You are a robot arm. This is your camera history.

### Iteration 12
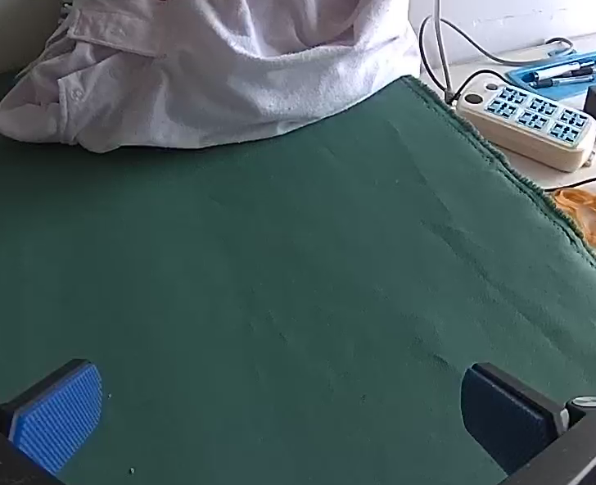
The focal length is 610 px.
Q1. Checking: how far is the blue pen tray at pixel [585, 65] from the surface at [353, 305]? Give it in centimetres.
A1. 67.7 centimeters


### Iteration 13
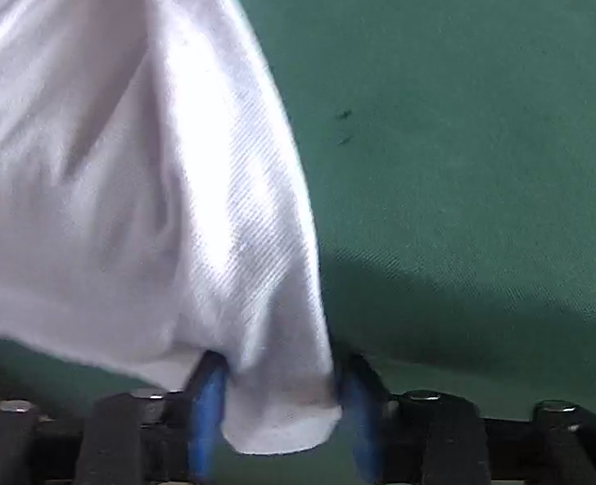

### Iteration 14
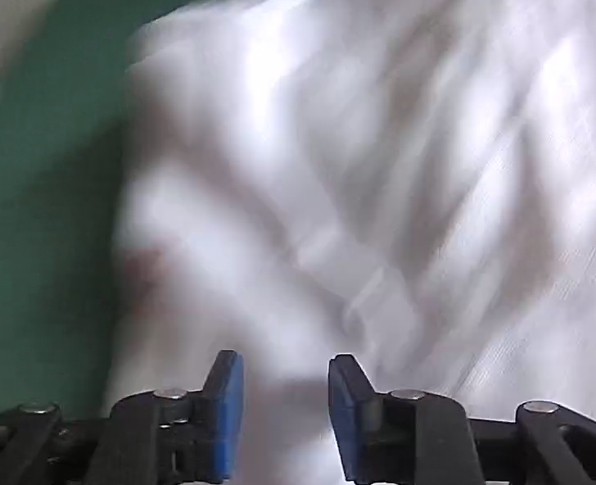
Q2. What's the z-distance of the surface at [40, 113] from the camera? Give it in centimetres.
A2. 46.8 centimeters

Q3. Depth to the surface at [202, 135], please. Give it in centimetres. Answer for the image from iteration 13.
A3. 12.8 centimeters


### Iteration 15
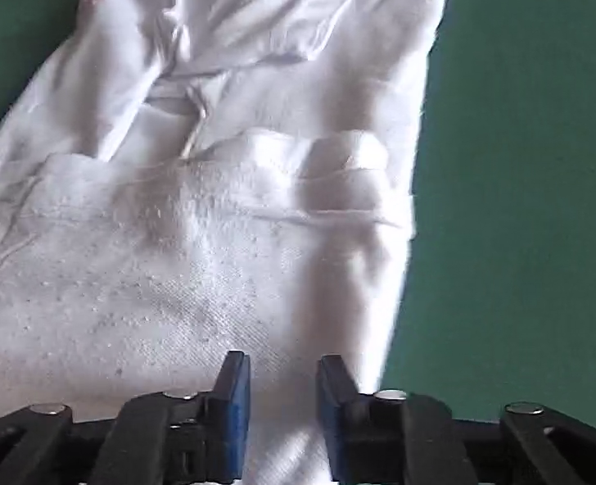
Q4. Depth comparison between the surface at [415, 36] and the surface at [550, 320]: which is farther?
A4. the surface at [415, 36]

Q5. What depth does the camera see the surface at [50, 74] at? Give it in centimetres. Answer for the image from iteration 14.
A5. 50.1 centimeters

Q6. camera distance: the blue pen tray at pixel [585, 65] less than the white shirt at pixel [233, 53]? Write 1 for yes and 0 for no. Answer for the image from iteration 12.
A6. 0

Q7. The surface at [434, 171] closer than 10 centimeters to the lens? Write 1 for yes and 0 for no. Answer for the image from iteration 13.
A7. 0

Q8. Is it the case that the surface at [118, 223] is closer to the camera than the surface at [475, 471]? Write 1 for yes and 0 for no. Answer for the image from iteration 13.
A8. 0

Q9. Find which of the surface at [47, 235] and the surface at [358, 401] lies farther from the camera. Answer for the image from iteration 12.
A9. the surface at [47, 235]

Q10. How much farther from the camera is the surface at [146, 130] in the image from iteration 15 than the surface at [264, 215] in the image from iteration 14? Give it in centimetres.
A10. 6.0 centimeters

